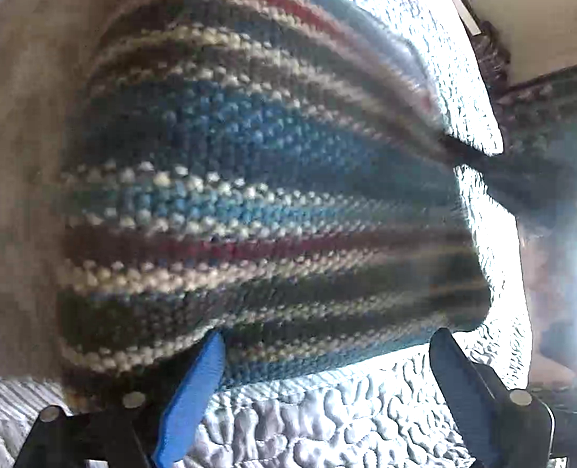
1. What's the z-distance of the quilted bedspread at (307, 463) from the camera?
14.2 centimetres
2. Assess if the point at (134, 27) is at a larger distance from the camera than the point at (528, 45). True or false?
false
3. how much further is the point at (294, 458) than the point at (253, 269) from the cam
3.2 centimetres
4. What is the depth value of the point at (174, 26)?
7.8 centimetres
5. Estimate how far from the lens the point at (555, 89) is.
161.4 centimetres
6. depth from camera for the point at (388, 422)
19.6 centimetres
